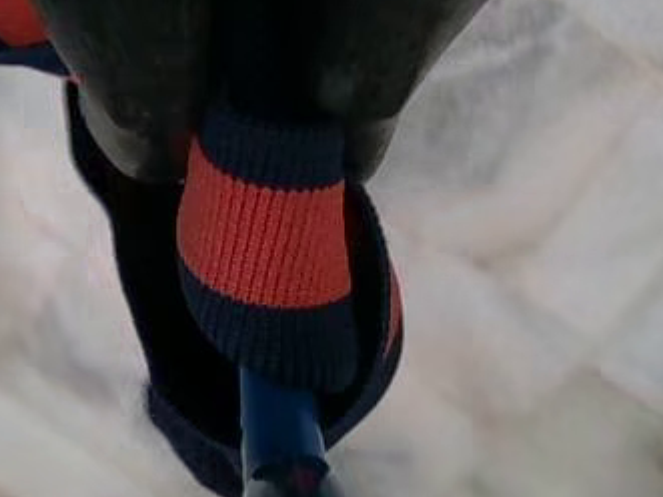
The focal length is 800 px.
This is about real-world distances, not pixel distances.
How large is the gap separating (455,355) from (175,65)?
882mm

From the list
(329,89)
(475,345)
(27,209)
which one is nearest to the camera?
(329,89)

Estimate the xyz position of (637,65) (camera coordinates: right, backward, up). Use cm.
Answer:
(29.1, -80.8, 17.6)

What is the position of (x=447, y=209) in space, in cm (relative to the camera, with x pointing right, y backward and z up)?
(11.6, -84.0, 4.0)

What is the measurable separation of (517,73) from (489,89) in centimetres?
2.9

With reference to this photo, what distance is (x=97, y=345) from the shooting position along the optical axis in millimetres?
831

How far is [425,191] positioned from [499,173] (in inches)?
3.02

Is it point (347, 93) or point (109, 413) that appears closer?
point (347, 93)

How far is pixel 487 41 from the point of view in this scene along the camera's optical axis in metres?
0.765

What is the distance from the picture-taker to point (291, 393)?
0.086m

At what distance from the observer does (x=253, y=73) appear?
0.070 meters

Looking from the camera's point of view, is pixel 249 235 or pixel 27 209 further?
pixel 27 209

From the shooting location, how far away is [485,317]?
0.911m

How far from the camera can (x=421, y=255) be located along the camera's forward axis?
2.817 feet

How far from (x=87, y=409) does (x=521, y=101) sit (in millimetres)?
561

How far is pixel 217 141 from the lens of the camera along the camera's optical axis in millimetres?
72

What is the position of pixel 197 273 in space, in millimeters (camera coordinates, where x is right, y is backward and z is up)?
(-14, -82, -3)

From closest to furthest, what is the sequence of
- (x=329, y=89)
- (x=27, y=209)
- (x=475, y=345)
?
(x=329, y=89), (x=27, y=209), (x=475, y=345)

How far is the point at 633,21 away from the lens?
0.785 m

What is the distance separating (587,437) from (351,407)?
99.5cm

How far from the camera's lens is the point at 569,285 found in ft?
2.997

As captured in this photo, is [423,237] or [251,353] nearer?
[251,353]
